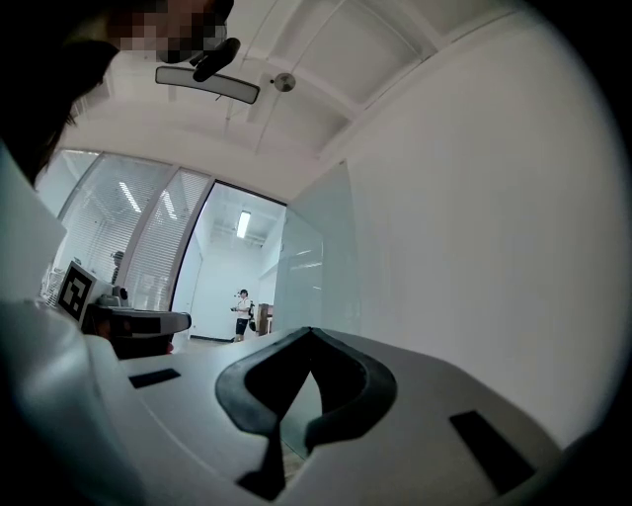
### How much more remote from the camera is pixel (272, 188) than pixel (305, 263)? Round it. Write numbers in words.
fifty-three centimetres

### From this vantage point, how far off is pixel (188, 222)? Round it. Write numbers in words.
one hundred eleven centimetres

### How far into the scene is pixel (317, 220), counting from the camera? Round it. Write numbers in words.
one hundred twenty-one centimetres

